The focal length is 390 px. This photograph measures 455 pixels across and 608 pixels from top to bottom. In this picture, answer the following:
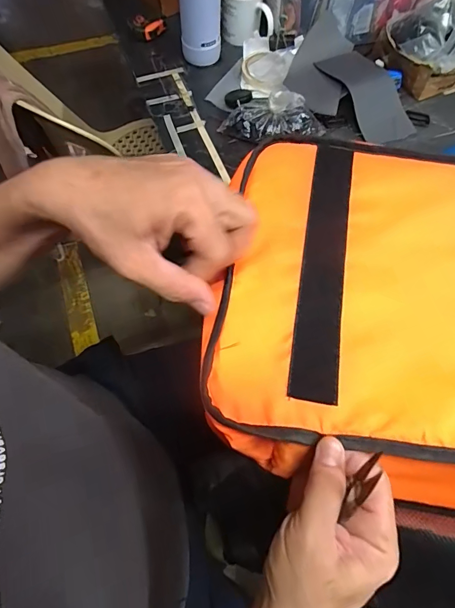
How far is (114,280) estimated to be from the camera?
1.37 m

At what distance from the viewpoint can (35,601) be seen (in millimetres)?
243

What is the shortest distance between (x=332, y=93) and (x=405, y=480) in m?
0.61

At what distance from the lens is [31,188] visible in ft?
0.82

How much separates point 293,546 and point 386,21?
34.33 inches

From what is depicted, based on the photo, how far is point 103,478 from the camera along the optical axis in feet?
1.07

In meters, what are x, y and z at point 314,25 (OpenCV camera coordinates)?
(0.165, -0.527, 0.661)

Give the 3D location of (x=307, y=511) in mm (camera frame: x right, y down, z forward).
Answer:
(53, 131, 272)

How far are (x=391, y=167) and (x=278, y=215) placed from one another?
13.3 cm

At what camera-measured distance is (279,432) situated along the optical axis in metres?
0.29

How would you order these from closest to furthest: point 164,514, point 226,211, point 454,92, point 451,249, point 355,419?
1. point 226,211
2. point 355,419
3. point 451,249
4. point 164,514
5. point 454,92

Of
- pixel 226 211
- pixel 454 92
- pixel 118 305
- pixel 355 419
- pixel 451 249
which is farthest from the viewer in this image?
pixel 118 305

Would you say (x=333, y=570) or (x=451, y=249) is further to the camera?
(x=451, y=249)

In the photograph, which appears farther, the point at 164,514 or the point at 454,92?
the point at 454,92

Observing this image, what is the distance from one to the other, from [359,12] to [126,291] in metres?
1.04

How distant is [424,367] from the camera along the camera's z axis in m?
0.32

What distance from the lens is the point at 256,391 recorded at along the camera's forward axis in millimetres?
302

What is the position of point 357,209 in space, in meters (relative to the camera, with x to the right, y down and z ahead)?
(0.127, -0.093, 0.362)

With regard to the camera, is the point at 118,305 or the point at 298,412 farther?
the point at 118,305

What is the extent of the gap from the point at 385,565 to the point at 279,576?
2.64 inches

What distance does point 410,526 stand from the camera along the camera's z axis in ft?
1.21

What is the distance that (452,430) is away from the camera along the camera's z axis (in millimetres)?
291

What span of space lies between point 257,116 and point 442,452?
550 millimetres
